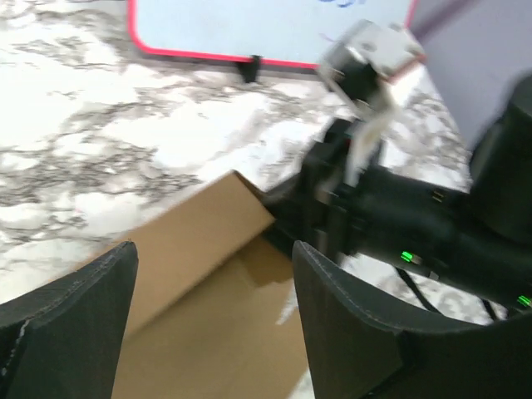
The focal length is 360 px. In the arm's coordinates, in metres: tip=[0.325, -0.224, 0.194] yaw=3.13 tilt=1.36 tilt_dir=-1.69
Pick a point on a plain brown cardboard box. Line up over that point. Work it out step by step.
Plain brown cardboard box: pixel (209, 349)
Going straight down, the gripper lands at: (158, 291)
Offset right in the picture ≈ 0.073 m
Offset up in the picture ≈ -0.024 m
Picture right, in the arm's axes = (cos(yaw), sin(yaw)) = (cos(3.13), sin(3.13)) = (-1.000, 0.012)
Picture up, in the arm's axes = (-sin(yaw), cos(yaw)) = (-0.012, -1.000)
Move = offset right × picture right + offset up × picture up = 0.073 × (-1.000, 0.012) + (-0.024) × (-0.012, -1.000) = (-0.073, 0.025) m
Goal = tip + move = (0.325, -0.224) + (-0.073, 0.025) = (0.252, -0.199) m
Distance to move = √((-0.073)² + 0.025²) = 0.077 m
Lined up before moving (within 0.02 m)? 0.077 ≥ 0.02, so no
